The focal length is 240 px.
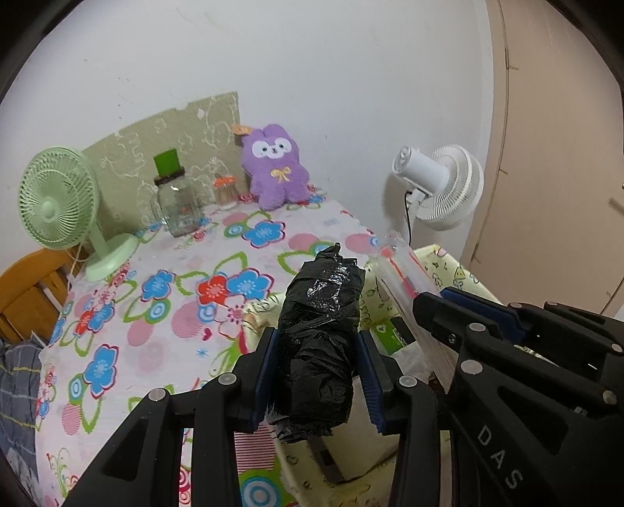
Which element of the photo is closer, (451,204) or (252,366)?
(252,366)

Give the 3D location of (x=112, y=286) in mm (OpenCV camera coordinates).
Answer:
(-409, 27, 357)

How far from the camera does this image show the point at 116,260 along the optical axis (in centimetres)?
40.0

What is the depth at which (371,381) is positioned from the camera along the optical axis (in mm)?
80

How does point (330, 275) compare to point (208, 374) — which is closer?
point (330, 275)

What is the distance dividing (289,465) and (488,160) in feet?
4.085

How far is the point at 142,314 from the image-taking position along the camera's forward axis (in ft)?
0.979

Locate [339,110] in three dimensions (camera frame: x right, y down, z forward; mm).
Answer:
(70, -450, 554)

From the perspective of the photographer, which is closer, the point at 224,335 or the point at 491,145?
the point at 224,335

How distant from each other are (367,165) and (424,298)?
69.6cm

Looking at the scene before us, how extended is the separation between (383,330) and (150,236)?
554 mm

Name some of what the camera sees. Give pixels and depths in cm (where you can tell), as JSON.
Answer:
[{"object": "purple plush toy", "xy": [272, 167], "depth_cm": 47.5}, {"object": "small orange-lidded jar", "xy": [225, 191], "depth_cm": 50.5}, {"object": "flowered tablecloth", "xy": [163, 296], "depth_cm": 32.7}, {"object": "green lid", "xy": [167, 162], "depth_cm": 37.1}, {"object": "yellow fabric storage box", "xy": [460, 273], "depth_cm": 18.9}, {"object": "green desk fan", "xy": [62, 199]}]

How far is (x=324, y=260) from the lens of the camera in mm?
134

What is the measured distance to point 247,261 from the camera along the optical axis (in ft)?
1.228

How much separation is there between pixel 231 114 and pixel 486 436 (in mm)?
647

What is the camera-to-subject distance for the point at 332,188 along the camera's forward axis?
2.309ft

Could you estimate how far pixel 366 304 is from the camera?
21.6cm

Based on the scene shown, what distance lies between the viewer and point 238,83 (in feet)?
1.377
